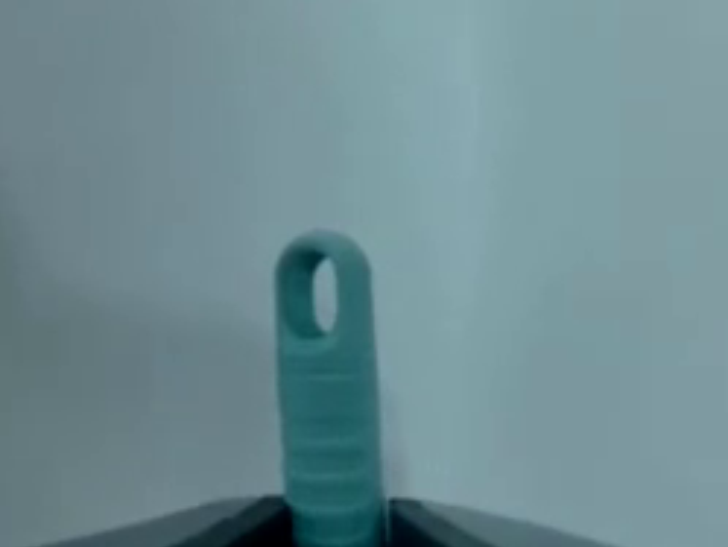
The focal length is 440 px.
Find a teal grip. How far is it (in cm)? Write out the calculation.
Position in the image: (331, 475)
Endpoints: (280, 450), (382, 443)
Apparent size = √((382 − 280)² + (450 − 443)²) = 102 px
True size ≈ 2.4 cm
Depth = focal length × true size ÷ apparent size = 440 × 2.4 ÷ 102 = 10.4 cm
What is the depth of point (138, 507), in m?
0.14
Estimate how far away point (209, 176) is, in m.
0.14
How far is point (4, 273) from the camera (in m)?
0.12
